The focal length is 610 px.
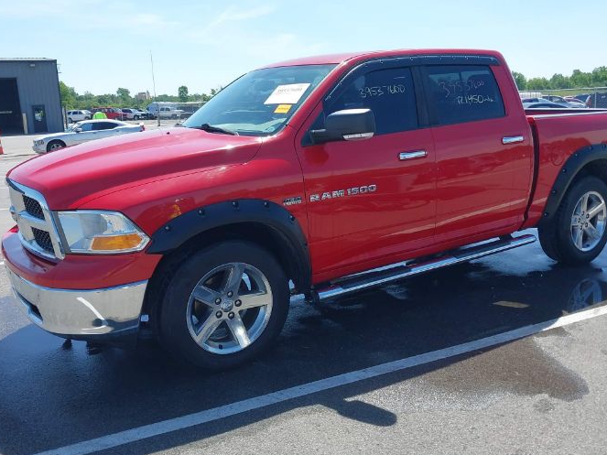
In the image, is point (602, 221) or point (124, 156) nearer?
point (124, 156)

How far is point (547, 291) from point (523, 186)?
0.93m

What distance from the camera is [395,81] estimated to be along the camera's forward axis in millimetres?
4580

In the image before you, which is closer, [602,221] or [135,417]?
[135,417]

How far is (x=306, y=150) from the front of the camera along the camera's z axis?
13.1ft

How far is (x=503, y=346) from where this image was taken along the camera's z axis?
4.21 m

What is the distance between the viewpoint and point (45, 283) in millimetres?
3450

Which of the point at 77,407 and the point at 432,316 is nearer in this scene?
the point at 77,407

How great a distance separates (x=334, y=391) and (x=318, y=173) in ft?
4.51

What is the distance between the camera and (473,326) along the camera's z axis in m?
4.58

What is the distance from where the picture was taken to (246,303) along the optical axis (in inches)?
153

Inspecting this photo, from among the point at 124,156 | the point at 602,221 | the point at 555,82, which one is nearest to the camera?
the point at 124,156

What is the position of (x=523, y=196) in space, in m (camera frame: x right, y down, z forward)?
(1.89, -0.27, 5.27)

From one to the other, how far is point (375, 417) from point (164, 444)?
3.66 ft

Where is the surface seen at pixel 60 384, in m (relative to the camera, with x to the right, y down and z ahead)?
(-1.50, 0.98, 3.82)

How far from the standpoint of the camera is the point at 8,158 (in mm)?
22581

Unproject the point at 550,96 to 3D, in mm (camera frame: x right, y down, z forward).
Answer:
(12099, -6410, 29830)

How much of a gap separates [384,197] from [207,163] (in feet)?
4.31

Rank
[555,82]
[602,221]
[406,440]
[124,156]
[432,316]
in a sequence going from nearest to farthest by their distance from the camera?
[406,440], [124,156], [432,316], [602,221], [555,82]

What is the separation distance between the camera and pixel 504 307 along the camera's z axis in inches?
195

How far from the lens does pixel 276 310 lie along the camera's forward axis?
3.99m

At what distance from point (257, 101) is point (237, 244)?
133cm

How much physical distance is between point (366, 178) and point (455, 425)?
1.73 metres
